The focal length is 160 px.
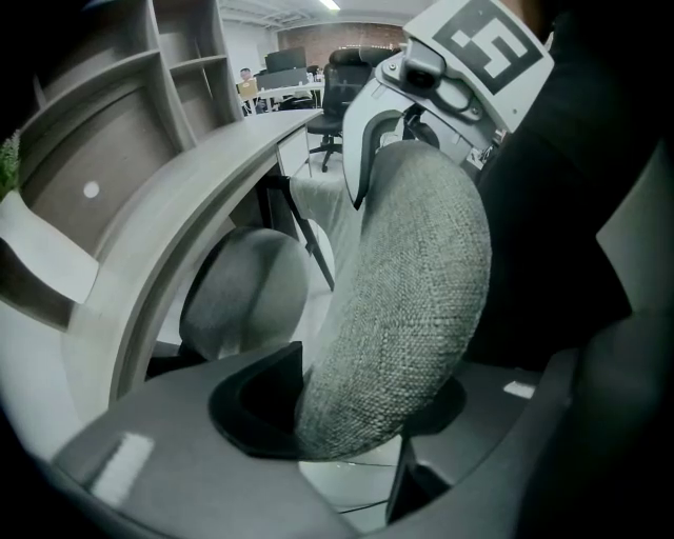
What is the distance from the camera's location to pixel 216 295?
38.9 centimetres

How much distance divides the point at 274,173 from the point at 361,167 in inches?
15.94

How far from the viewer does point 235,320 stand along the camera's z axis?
36.7 cm

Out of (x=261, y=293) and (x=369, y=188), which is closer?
(x=369, y=188)

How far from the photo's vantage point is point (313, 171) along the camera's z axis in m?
1.49

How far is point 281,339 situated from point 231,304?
0.17 metres

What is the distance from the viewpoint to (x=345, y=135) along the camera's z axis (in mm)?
111

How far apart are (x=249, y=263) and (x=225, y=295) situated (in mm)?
114

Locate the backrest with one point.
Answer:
[405,306]

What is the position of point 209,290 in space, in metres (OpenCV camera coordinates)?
(-0.380, 0.065, 0.396)

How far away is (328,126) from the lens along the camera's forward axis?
1129 millimetres

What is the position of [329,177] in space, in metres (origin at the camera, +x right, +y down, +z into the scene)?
(-0.077, -0.897, 1.442)

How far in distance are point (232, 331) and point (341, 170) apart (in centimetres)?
169.0

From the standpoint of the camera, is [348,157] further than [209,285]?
No

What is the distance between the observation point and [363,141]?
109 mm

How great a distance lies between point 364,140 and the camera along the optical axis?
4.26 inches

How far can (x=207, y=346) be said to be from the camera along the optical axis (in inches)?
12.87

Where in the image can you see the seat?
(248, 291)
